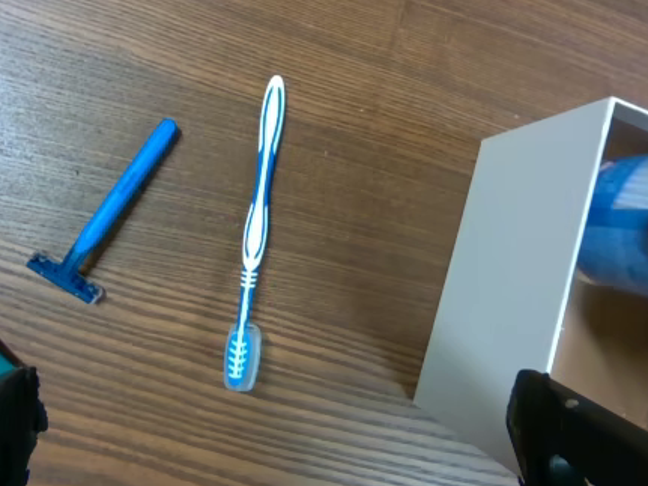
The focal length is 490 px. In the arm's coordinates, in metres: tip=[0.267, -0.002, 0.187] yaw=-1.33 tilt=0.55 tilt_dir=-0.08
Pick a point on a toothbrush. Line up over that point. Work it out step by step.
Toothbrush: pixel (244, 340)
Spot straight below the gripper: (211, 296)
Offset right in the image: about 0.017 m
Offset up in the image: about -0.023 m
Image right, in the arm's axes = (cos(yaw), sin(yaw)) = (cos(-1.33), sin(-1.33)) = (0.238, -0.971)
Image up, in the arm's axes = (-sin(yaw), cos(yaw)) = (0.971, 0.238)
Move = offset right * image right + offset up * image up = 0.017 * (0.238, -0.971) + (-0.023) * (0.971, 0.238) = (-0.018, -0.022) m
Target = tip + move = (0.267, -0.002) + (-0.018, -0.022) = (0.249, -0.024) m
Distance to move = sqrt((-0.018)^2 + (-0.022)^2) = 0.028 m
Lined up to begin with (within 0.02 m)? 0.028 >= 0.02, so no
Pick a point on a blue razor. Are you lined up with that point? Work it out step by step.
Blue razor: pixel (60, 273)
Spot straight below the gripper: (211, 296)
Offset right in the image: about -0.083 m
Offset up in the image: about 0.014 m
Image right, in the arm's axes = (cos(yaw), sin(yaw)) = (cos(-1.33), sin(-1.33)) = (0.238, -0.971)
Image up, in the arm's axes = (-sin(yaw), cos(yaw)) = (0.971, 0.238)
Move = offset right * image right + offset up * image up = -0.083 * (0.238, -0.971) + 0.014 * (0.971, 0.238) = (-0.006, 0.084) m
Target = tip + move = (0.267, -0.002) + (-0.006, 0.084) = (0.261, 0.082) m
Distance to move = sqrt((-0.006)^2 + 0.084^2) = 0.084 m
Lined up (within 0.02 m)? 0.084 >= 0.02, so no
